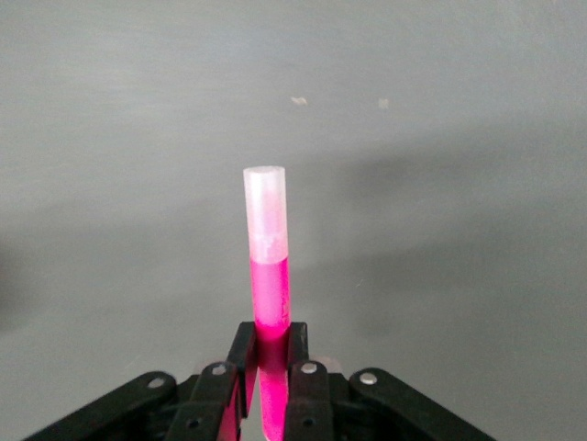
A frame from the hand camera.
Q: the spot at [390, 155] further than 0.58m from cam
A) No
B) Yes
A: A
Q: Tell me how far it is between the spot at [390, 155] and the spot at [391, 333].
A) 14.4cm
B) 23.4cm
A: A
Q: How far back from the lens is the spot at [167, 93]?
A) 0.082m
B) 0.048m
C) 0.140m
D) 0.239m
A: D
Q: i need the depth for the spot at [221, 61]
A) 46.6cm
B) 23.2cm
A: B
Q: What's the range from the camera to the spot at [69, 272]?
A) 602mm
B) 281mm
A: B
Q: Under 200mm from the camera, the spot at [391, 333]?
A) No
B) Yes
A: A
